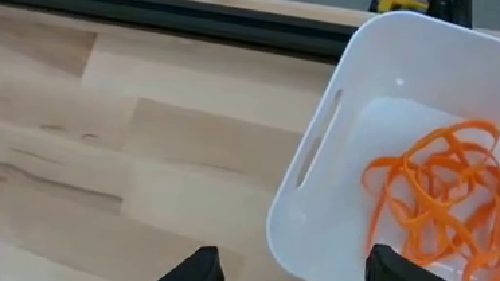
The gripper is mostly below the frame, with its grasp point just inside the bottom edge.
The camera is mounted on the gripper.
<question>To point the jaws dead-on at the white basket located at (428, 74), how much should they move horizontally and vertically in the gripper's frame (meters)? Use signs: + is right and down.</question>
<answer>(0.084, -0.033)</answer>
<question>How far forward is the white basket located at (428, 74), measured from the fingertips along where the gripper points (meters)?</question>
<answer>0.159</answer>
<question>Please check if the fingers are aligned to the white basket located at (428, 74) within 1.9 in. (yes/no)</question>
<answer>No.</answer>
